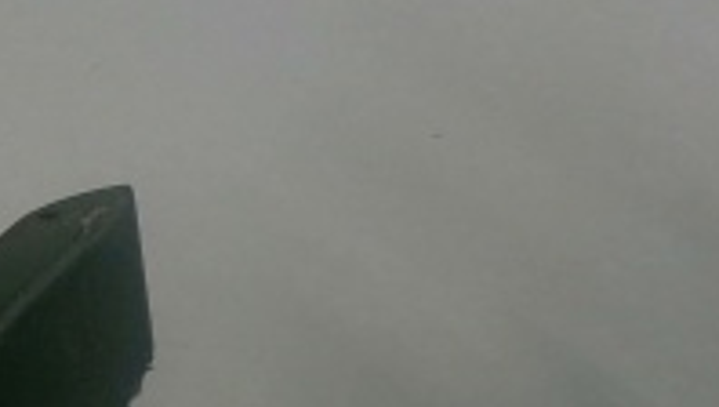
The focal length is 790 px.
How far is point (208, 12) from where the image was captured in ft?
0.572

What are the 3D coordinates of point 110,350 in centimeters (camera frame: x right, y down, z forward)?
(-2.7, 1.6, 8.9)

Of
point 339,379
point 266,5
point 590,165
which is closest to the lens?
point 339,379

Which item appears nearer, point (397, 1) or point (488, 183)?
point (488, 183)

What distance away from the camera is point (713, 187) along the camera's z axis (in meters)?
0.149

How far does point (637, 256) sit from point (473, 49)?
56mm

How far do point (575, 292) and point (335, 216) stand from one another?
4.6 cm

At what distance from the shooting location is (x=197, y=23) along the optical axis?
0.173 meters

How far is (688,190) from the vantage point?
0.148 metres

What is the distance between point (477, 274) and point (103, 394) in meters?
0.073

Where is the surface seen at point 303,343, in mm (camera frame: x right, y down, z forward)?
(-9, 24, 134)

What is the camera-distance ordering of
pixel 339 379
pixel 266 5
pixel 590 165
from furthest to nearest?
1. pixel 266 5
2. pixel 590 165
3. pixel 339 379

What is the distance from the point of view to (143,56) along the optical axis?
16.8cm

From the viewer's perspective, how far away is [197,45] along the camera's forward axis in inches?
6.67

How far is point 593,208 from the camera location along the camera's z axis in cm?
14.7

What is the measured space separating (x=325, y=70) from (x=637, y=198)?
0.222 ft

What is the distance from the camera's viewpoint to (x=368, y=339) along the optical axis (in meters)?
0.135

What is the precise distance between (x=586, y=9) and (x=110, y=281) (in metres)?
0.125

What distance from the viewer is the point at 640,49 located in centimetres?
16.7

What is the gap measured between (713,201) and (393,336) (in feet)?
0.219

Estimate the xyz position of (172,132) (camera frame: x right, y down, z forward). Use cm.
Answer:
(-3.6, -1.4, 15.8)

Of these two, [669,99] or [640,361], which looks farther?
[669,99]
